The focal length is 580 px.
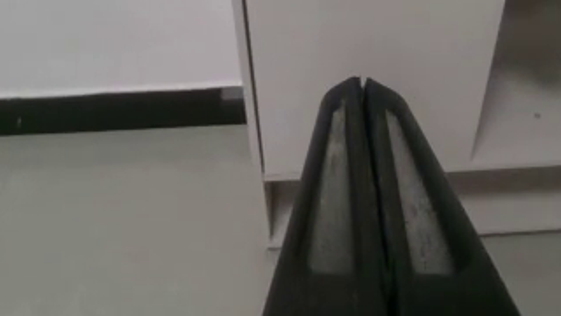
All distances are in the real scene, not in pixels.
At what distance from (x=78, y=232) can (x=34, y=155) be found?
0.601 ft

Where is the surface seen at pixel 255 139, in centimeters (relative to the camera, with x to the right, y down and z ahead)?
(-2.7, -2.1, 64.0)

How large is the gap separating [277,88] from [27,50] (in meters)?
0.477

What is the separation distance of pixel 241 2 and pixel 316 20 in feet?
0.243

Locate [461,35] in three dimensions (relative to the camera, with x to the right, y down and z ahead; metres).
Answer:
(0.183, -0.123, 0.568)

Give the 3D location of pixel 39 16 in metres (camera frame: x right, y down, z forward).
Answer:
(-0.345, -0.204, 0.844)

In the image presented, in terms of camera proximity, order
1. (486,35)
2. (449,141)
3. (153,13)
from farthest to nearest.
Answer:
(153,13) > (449,141) > (486,35)

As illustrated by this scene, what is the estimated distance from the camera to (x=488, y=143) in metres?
0.731

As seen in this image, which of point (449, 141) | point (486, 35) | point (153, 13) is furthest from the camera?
point (153, 13)

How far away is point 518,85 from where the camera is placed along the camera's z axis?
79.6 cm

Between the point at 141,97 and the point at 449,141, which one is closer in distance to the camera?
the point at 449,141

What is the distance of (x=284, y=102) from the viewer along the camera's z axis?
0.611 meters

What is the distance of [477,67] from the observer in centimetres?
59.4

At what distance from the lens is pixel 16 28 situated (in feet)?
2.810

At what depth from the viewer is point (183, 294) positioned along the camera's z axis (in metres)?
0.777

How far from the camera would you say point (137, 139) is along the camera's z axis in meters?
0.960

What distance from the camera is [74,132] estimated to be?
3.190ft

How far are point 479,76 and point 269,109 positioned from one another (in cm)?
22.6

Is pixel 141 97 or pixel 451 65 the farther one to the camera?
pixel 141 97

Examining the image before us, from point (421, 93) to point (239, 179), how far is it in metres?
0.365

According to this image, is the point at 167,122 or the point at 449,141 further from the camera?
the point at 167,122

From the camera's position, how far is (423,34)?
1.848 ft

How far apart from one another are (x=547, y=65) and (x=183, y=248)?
58.6 cm
